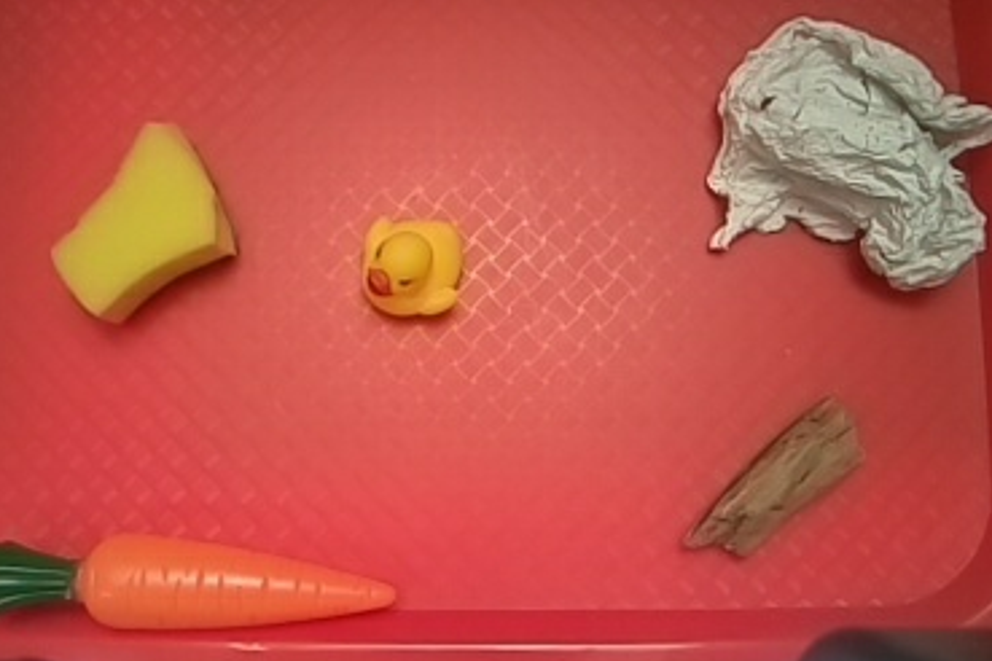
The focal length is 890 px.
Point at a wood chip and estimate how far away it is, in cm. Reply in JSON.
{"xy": [778, 479], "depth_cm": 28.4}
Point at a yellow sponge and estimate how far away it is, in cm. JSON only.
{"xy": [143, 227], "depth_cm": 28.0}
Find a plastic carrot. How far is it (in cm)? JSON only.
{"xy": [205, 587], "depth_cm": 27.0}
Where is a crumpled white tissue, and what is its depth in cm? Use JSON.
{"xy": [845, 146], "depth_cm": 27.0}
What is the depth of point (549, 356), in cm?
29.5
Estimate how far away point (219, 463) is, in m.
0.290
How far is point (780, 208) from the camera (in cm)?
29.6
